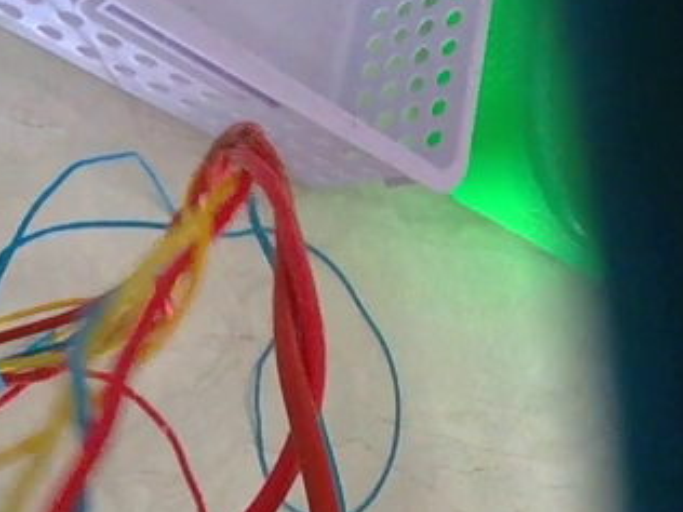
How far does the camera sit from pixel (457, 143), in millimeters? 349 mm.
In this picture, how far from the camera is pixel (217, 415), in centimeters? 35.2 cm.
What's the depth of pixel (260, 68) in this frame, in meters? 0.278 m.
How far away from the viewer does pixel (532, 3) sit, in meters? 0.391 m.
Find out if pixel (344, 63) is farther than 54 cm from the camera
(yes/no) No.
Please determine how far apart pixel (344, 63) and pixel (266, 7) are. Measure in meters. 0.049 m.
